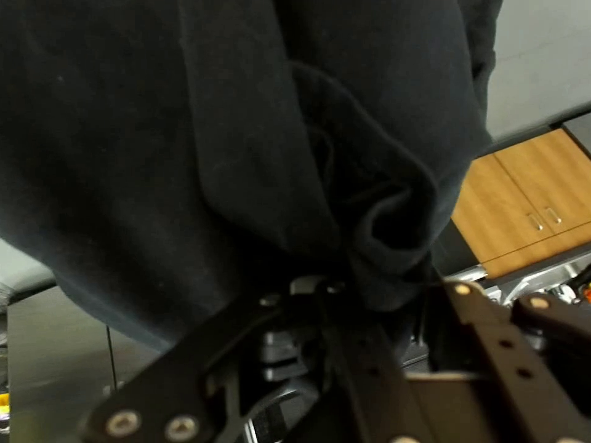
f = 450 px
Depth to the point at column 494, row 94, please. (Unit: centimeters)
It's roughly 231.0 cm from the lens.

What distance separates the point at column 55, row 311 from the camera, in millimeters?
Roughly 2250 mm from the viewpoint.

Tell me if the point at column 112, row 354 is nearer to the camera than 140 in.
yes

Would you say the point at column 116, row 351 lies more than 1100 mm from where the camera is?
yes

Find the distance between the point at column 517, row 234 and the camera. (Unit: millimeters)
About 2397 mm from the camera.

